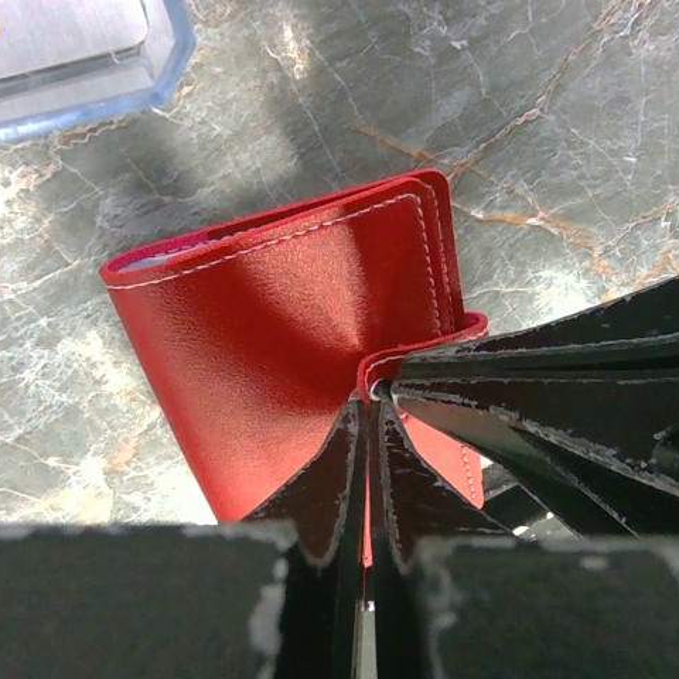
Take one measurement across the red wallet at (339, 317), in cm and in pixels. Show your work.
Actual size ≈ 7.8 cm
Edges: (157, 397), (458, 266)
Size in pixels = sqrt((458 - 157)^2 + (397 - 266)^2) = 328 px
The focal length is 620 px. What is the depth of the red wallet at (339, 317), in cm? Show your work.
Distance from the camera = focal length * actual size / size in pixels = 620 * 7.8 / 328 = 14.7 cm
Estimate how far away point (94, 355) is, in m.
0.141
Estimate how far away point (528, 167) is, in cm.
15.8
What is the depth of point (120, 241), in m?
0.132
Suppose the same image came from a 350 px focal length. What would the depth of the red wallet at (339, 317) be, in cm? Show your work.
Distance from the camera = focal length * actual size / size in pixels = 350 * 7.8 / 328 = 8.3 cm
